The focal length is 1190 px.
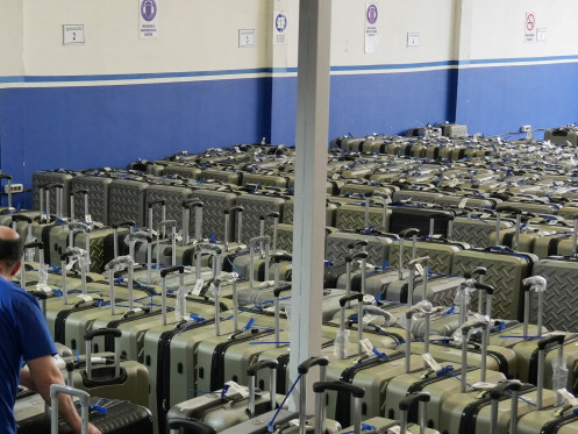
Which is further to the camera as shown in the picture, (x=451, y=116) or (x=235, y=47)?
(x=451, y=116)

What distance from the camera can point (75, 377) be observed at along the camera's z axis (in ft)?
17.5

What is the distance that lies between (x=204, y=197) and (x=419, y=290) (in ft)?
13.2

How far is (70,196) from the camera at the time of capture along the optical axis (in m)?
11.8

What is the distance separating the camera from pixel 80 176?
12.0 meters

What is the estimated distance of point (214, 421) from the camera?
188 inches

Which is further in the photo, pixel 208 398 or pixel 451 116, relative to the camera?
pixel 451 116

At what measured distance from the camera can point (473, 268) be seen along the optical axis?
7945 millimetres

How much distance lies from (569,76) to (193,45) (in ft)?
33.3

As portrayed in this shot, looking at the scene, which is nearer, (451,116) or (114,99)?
(114,99)

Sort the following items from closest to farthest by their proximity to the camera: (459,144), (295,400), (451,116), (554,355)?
(295,400) < (554,355) < (459,144) < (451,116)

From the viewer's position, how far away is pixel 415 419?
5106 mm

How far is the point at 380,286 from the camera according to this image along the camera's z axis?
733 cm

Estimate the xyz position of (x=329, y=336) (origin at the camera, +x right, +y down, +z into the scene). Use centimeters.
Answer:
(20, 60, 598)

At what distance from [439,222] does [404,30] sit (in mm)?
9408

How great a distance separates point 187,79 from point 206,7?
36.2 inches

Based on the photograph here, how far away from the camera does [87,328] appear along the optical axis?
5.99 metres

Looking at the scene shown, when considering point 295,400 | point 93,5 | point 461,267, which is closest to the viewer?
point 295,400

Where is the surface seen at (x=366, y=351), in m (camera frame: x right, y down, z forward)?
(0.36, 0.64, 5.65)

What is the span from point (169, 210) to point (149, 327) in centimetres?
396

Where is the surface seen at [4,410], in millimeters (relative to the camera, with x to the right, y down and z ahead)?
(-1050, 711, 4266)

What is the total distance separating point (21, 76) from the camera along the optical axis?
507 inches

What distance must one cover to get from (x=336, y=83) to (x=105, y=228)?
8.66 m
